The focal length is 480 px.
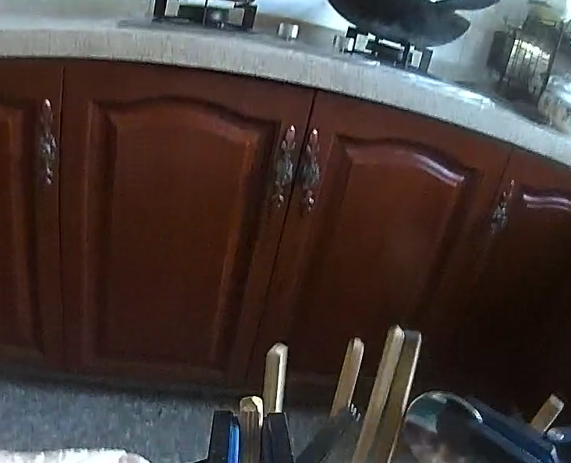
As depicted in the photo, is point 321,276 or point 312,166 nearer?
point 312,166

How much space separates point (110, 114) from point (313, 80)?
32.5 centimetres

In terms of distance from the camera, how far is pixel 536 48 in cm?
118.2

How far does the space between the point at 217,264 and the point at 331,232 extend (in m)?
0.220

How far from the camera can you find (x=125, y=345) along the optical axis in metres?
0.945

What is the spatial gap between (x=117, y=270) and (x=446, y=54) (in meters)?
1.091

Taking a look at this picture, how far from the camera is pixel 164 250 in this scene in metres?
0.854

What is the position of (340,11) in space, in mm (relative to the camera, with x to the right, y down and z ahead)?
(124, -479, 958)

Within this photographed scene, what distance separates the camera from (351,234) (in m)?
0.896

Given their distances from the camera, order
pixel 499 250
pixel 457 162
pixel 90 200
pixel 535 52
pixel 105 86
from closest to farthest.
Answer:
pixel 105 86 < pixel 90 200 < pixel 457 162 < pixel 499 250 < pixel 535 52

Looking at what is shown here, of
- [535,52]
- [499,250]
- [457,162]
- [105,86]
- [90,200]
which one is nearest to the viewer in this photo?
[105,86]

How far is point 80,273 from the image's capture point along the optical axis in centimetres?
84.6

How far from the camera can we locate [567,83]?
1.148m

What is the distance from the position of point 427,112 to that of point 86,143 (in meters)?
0.567

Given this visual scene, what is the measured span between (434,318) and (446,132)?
0.423 metres

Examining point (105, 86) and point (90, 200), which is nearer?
point (105, 86)

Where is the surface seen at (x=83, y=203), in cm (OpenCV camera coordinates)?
(-34.7, -5.7, 78.6)

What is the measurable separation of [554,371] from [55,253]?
1210 mm

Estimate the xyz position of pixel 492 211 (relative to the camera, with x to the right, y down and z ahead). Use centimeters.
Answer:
(41.9, -5.3, 91.5)

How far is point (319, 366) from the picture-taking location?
1.048 m

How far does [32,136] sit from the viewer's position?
71.2 cm

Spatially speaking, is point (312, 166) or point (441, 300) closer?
point (312, 166)

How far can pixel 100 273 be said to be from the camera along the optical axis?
2.807ft
